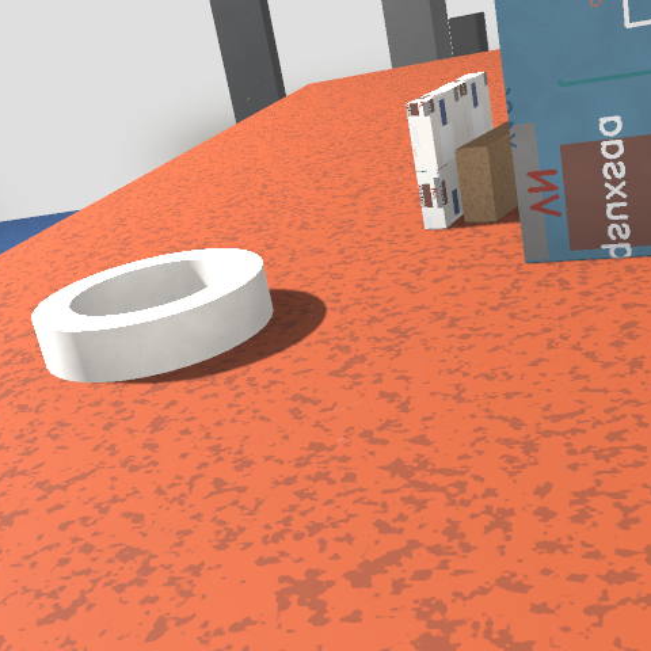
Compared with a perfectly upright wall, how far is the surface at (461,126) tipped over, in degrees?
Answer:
about 0°
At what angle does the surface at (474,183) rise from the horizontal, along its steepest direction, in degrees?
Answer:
about 90°
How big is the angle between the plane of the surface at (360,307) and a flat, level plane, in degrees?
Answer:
about 0°
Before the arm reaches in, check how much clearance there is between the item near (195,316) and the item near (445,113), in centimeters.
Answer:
about 11.4cm
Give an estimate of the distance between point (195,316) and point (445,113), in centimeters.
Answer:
about 20.9cm
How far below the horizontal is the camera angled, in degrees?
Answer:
about 20°
